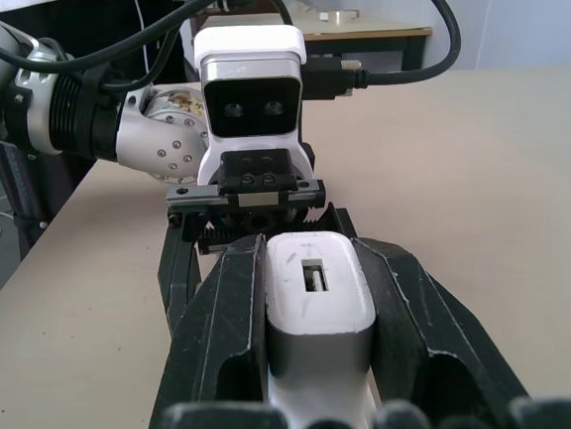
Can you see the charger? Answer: Yes.
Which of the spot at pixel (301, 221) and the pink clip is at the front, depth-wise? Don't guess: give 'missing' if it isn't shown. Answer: missing
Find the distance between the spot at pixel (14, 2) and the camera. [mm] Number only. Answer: 726
